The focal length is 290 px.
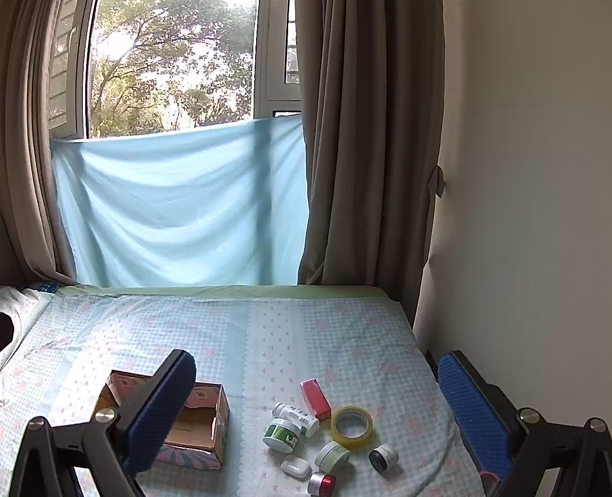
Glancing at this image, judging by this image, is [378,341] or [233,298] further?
[233,298]

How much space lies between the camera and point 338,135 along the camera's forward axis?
0.855 metres

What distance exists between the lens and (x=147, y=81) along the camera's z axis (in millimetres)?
954

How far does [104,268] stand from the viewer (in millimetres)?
1246

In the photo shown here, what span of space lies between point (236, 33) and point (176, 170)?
0.630m

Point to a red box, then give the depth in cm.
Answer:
(315, 398), 60.4 cm

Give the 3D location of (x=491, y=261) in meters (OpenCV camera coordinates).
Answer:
(0.505, 0.027, 0.669)

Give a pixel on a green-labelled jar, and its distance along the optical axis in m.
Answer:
[281, 434], 0.496 m

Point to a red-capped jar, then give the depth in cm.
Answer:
(322, 484), 40.2 cm

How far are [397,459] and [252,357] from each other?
477 mm

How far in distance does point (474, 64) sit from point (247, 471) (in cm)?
123.9

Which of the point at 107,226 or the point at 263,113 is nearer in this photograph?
the point at 263,113

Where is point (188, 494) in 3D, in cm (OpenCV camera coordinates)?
(-24.7, 48.9, 38.5)

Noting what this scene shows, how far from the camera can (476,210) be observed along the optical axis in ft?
2.436

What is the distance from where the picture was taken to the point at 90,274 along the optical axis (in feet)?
4.127

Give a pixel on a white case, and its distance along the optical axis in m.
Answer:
(295, 467), 0.461 m

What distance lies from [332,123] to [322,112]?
4.6cm

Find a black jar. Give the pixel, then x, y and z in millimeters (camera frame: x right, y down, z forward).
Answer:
(383, 457), at (152, 410, 444)

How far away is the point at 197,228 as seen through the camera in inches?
47.23

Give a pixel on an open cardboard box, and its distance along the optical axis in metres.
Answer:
(202, 412), 0.581 metres

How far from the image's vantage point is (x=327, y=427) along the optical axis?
0.567m

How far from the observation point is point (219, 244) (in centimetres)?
123.7

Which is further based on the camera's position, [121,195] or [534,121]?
[121,195]
